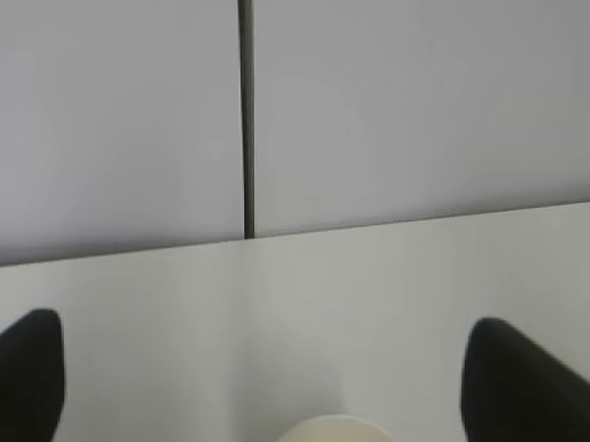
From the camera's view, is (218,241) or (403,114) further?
(218,241)

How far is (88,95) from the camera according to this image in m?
0.361

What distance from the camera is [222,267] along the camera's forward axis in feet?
1.515

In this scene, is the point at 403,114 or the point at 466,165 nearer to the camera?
the point at 403,114

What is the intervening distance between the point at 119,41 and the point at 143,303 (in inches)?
7.48

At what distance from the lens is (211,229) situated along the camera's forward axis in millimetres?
473

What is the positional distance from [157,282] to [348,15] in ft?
0.767

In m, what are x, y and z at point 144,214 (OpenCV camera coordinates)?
(-0.111, -0.005, 0.449)

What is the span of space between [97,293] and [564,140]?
14.28 inches

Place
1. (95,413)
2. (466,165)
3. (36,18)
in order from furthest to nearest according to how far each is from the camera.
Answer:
(466,165)
(95,413)
(36,18)

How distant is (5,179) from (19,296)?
0.087 m

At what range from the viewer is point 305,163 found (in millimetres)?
429

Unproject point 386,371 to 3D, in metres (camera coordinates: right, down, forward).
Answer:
(0.060, 0.098, 0.419)

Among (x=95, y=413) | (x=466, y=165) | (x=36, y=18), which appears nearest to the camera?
(x=36, y=18)

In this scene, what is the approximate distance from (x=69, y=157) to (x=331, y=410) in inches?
9.23

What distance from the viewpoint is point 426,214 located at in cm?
51.4

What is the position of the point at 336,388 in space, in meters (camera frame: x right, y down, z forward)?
(0.026, 0.108, 0.410)

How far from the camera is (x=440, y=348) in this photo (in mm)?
432

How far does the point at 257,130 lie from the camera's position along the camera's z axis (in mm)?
396

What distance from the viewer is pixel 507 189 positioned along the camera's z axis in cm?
51.0

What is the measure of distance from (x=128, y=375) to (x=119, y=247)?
4.34 inches

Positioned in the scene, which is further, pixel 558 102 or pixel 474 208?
pixel 474 208

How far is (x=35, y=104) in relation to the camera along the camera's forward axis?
0.361 m
